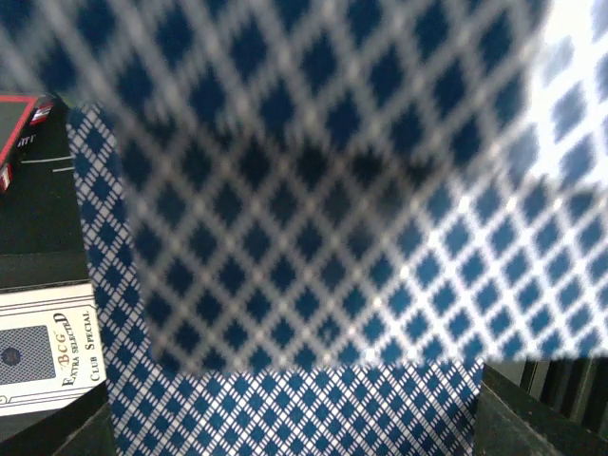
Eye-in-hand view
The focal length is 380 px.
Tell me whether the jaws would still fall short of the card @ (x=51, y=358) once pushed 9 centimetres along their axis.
no
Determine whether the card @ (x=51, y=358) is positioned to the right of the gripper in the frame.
no
